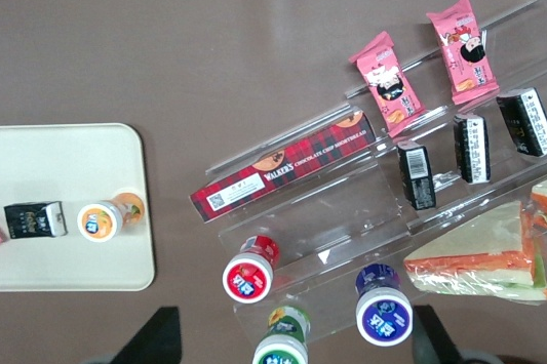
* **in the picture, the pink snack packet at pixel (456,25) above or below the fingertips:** Above
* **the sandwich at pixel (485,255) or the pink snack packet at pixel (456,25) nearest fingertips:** The sandwich
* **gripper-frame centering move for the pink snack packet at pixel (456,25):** Right 170 mm, then up 193 mm
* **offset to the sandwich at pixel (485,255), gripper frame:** Right 159 mm, then down 50 mm, then forward 209 mm
